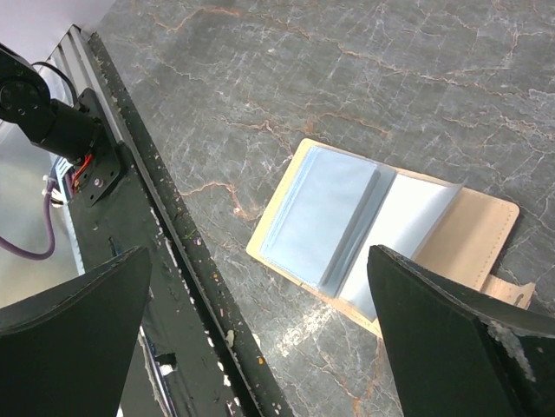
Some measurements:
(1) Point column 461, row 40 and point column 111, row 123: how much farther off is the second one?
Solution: 0.213 m.
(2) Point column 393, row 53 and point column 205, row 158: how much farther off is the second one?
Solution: 0.077 m.
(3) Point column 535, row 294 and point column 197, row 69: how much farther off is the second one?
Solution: 0.215 m.
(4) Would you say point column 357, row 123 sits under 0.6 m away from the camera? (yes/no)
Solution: Yes.
